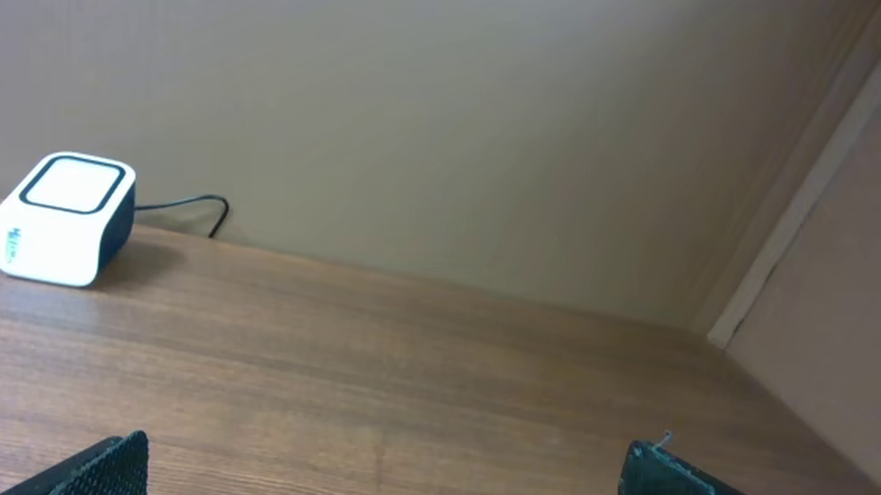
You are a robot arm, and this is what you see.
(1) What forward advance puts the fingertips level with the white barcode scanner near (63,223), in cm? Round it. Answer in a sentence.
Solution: The axial distance from the jaws to the white barcode scanner near (63,223) is 35 cm.
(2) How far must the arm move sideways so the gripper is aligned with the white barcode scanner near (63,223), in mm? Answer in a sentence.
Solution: The lateral move that lines the hand up with the white barcode scanner near (63,223) is 279 mm to the left.
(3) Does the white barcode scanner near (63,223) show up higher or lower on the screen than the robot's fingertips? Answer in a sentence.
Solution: In the image, the white barcode scanner near (63,223) appears higher than the robot's fingertips.
